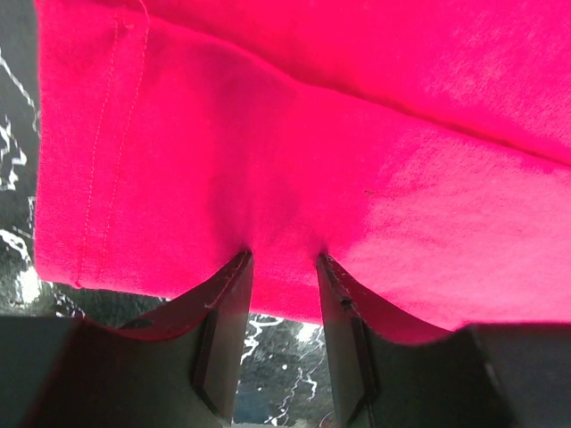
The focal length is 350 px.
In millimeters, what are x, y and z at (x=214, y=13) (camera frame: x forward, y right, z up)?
(94, -20, 56)

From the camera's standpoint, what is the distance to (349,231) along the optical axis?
0.14 metres

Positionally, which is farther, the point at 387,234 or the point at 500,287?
the point at 500,287

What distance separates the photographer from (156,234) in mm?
136

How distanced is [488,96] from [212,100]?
88 millimetres

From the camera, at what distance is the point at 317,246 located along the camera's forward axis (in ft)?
0.47

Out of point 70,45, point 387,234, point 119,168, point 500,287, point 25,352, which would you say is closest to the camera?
point 25,352

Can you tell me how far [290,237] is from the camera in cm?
14.1

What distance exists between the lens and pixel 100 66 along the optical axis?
0.10 metres

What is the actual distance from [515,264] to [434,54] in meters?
0.10

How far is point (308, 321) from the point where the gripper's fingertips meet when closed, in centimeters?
4.3

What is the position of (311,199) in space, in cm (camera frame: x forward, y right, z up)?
(13.1, 0.9, 0.7)

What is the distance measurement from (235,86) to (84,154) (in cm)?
5.6

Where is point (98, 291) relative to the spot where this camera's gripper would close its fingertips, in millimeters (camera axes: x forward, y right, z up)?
(9, -84, -15)

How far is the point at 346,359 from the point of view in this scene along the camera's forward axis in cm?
8.3

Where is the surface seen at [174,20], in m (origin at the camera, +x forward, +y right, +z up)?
(0.094, -0.031, 0.054)

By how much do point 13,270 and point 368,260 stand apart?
15.2 centimetres

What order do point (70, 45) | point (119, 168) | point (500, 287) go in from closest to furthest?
point (70, 45) → point (119, 168) → point (500, 287)

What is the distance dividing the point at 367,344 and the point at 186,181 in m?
0.09

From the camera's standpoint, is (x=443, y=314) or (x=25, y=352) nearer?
(x=25, y=352)

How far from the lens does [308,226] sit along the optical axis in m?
0.14

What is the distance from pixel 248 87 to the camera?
106 mm

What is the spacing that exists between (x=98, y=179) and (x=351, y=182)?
90mm

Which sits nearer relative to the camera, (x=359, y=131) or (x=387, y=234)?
(x=359, y=131)

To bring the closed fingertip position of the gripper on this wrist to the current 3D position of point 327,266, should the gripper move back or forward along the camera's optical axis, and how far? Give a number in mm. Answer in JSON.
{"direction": "back", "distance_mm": 23}

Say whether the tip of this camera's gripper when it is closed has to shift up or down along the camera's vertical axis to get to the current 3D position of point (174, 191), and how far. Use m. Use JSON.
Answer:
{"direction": "up", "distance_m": 0.029}

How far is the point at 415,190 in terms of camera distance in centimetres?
12.9
